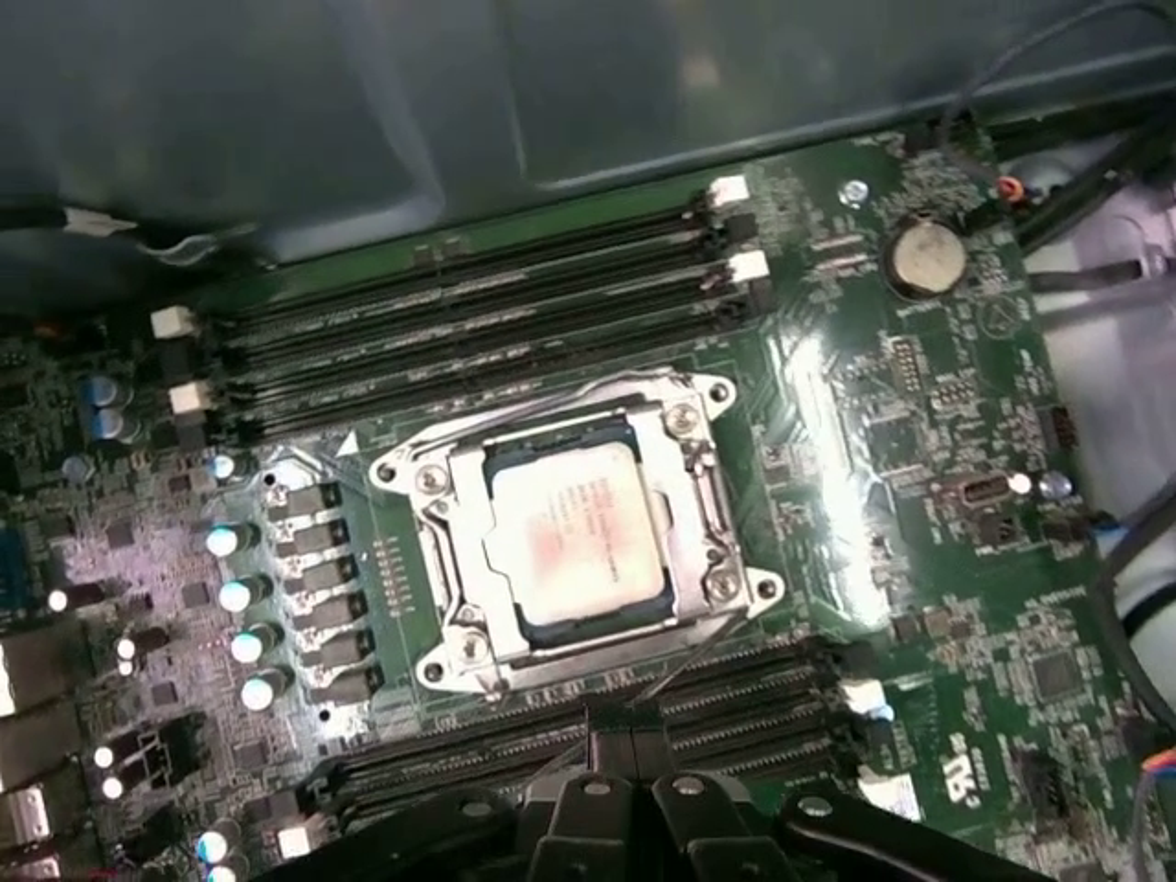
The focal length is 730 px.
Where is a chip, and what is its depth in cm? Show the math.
Location: (574, 542)
Edges: (489, 556), (652, 516)
Span in pixels = sqrt((652 - 489)^2 + (556 - 516)^2) = 168 px
Real span: about 4.4 cm
Depth = focal length * real span / span in pixels = 730 * 4.4 / 168 = 19.1 cm
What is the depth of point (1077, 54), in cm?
19.4
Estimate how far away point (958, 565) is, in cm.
20.4
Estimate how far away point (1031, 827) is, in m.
0.202
